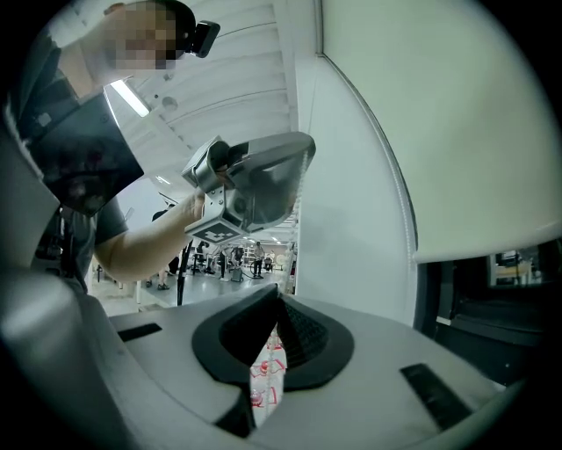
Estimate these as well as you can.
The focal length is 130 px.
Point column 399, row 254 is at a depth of 20.0 cm.
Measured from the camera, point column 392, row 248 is 20.5 cm away.
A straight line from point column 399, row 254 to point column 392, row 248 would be 2.0 cm long.
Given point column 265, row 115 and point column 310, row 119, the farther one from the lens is point column 265, row 115.
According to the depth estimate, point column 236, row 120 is 136.9 cm from the camera.
